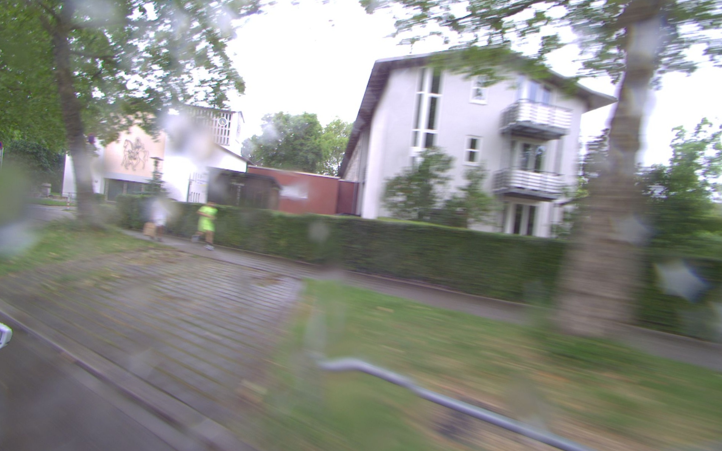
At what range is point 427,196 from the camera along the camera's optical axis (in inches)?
551

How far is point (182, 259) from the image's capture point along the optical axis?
9.87m

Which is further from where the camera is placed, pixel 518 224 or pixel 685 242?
pixel 518 224

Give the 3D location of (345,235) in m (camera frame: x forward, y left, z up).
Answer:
(10.73, 0.45, -0.29)

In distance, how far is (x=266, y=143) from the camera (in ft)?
159

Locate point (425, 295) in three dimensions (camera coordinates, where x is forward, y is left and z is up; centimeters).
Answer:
(802, -139, -146)

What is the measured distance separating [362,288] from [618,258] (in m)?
4.50

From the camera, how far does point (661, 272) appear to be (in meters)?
6.96

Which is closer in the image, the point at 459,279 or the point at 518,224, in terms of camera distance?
the point at 459,279

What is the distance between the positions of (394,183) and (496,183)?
6237mm

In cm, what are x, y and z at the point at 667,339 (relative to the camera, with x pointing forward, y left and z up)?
(642, -534, -192)

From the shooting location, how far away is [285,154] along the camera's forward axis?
49408 mm

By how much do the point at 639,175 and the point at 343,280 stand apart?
6.33 meters

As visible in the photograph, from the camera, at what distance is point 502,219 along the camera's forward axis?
18.0 meters

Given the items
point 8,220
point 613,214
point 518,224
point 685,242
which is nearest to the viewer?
point 613,214

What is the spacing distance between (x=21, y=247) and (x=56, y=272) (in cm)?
255

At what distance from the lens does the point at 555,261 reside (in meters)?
7.90

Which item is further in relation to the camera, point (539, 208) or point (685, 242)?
point (539, 208)

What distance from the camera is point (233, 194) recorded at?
1678 centimetres

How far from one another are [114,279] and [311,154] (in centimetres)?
4221

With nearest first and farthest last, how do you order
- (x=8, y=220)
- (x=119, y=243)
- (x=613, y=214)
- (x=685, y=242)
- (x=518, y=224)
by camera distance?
(x=613, y=214) < (x=685, y=242) < (x=119, y=243) < (x=8, y=220) < (x=518, y=224)

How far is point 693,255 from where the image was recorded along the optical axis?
8.18 meters

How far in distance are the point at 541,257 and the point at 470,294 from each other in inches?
70.6
